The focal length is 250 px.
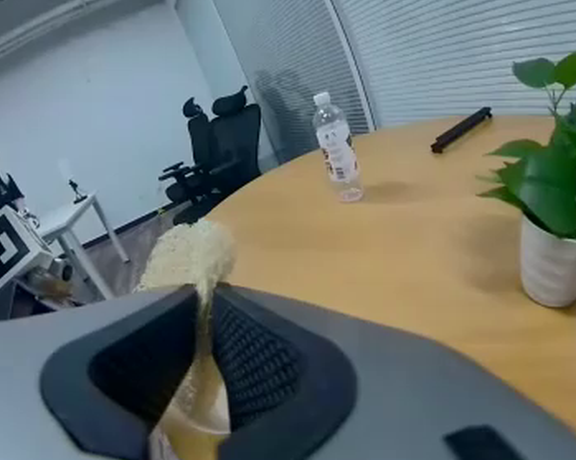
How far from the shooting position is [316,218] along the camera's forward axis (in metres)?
0.535

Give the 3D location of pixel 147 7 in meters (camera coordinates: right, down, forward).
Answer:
(-1.625, -2.796, 1.961)

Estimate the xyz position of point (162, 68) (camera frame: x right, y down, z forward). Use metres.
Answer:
(-1.470, -1.974, 2.338)

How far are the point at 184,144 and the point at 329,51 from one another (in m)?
2.329

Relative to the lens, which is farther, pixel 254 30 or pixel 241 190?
pixel 254 30

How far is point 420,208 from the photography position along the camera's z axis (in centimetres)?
44.2

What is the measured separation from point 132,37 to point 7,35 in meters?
1.681

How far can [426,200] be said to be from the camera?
0.454m

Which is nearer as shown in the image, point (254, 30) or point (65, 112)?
point (254, 30)

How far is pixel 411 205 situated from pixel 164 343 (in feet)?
1.541

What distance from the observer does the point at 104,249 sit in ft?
8.155

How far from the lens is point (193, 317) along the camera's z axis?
10.6cm

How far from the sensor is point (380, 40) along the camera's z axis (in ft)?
2.606

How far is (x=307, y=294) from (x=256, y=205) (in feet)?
1.218

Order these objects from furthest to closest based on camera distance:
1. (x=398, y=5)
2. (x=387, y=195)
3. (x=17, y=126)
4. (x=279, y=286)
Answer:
(x=17, y=126) > (x=398, y=5) > (x=387, y=195) > (x=279, y=286)

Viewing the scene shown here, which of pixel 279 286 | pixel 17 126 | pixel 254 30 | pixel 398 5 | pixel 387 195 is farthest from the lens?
pixel 17 126

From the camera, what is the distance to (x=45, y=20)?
1255mm

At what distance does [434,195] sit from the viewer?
17.94 inches

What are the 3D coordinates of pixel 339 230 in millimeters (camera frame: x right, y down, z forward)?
(93, 1, 474)

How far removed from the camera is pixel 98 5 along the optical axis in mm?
1562

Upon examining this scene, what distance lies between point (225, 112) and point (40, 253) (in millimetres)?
1778

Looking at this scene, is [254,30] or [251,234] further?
[254,30]

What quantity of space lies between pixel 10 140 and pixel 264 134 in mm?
3201
